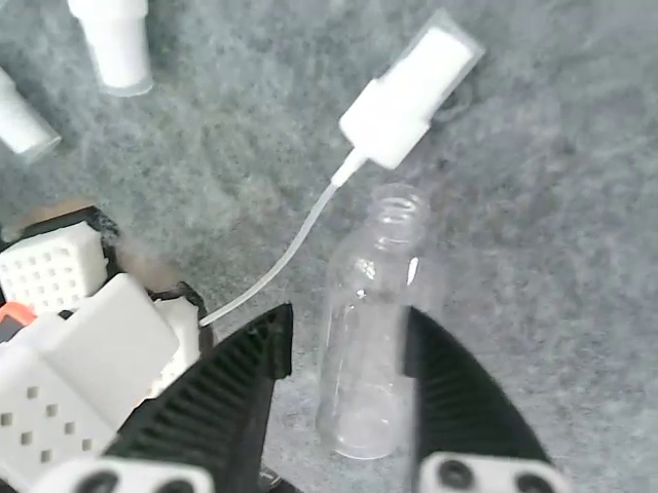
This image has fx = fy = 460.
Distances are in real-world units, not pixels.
| direct distance pixel (381, 140)–pixel (360, 203) | 4.1 centimetres. |
| closer to viewer pixel (468, 344) vs pixel (381, 140) | Pixel (381, 140). |
| direct distance pixel (249, 53)–pixel (171, 319) | 12.7 centimetres. |
| nearer the camera, pixel (525, 153) or pixel (171, 319) | Pixel (525, 153). |
| pixel (360, 203) range from camera | 17.8 centimetres. |
| estimated depth of pixel (249, 53) | 16.2 centimetres. |
